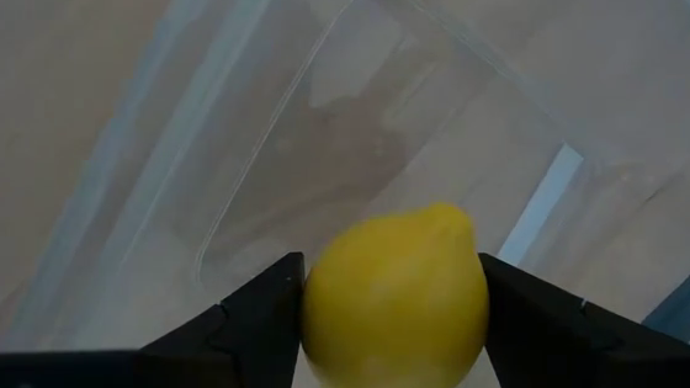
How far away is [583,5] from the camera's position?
5.54 inches

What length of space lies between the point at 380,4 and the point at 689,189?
0.165 m

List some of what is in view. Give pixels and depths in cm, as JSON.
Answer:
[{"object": "yellow lemon", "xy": [397, 307], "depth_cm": 8.3}]

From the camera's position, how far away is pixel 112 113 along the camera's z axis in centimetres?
11.4

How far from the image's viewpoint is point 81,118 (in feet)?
0.369

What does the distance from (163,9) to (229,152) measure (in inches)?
1.67

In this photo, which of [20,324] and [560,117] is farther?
[560,117]

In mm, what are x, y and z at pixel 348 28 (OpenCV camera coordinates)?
(1, -51, 124)

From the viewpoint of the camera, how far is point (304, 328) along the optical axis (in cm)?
9.2

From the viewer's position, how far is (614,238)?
17.3cm

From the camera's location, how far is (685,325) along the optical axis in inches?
7.90

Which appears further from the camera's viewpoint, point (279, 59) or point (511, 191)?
point (511, 191)

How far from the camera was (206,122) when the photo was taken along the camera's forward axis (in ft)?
0.396

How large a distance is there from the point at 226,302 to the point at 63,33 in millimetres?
87

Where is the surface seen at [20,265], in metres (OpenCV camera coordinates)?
(-0.096, 0.021, 0.118)

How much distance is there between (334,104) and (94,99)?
0.068 metres

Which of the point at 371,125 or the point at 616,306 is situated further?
the point at 616,306

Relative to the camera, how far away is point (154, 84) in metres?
0.115
